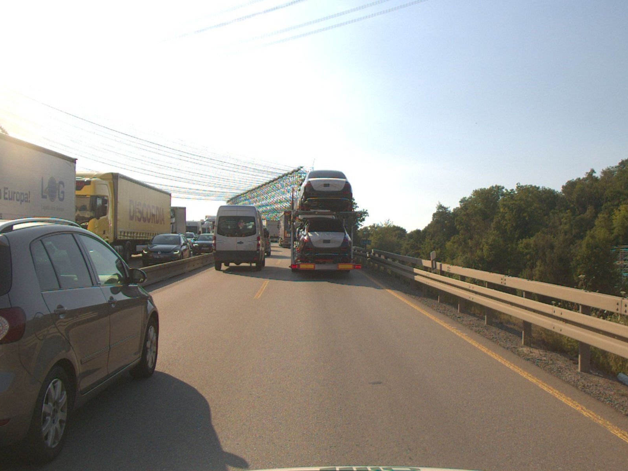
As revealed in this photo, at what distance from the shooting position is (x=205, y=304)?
549 inches

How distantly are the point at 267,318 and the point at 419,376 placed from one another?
5067 mm

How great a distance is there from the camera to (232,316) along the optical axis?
1210 centimetres

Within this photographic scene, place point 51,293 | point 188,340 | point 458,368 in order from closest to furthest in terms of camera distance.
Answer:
point 51,293
point 458,368
point 188,340

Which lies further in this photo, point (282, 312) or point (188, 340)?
point (282, 312)

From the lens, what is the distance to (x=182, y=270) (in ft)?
78.9

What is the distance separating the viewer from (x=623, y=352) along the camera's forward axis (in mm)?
6294

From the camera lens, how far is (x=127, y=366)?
6.07 metres

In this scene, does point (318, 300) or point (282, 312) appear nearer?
point (282, 312)

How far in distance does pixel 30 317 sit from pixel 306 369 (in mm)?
4022

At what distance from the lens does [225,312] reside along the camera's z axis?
12654mm

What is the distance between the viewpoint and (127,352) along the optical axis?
593 centimetres

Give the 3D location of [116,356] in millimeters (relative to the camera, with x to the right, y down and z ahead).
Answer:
(-1739, 1017, 5658)

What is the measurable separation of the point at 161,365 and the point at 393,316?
5.87m

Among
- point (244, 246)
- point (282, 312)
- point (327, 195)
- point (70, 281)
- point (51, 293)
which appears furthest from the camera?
point (244, 246)

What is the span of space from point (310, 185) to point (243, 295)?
6.71 meters

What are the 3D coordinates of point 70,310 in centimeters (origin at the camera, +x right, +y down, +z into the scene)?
(-168, 49, 443)

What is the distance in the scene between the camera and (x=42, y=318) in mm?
4150

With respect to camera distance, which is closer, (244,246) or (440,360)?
(440,360)

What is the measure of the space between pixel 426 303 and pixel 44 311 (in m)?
11.9

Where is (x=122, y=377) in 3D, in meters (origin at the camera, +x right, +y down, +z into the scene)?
(-1.71, 1.21, 5.74)

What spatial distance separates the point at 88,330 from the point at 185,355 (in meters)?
3.30

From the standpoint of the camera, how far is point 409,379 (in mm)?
6974
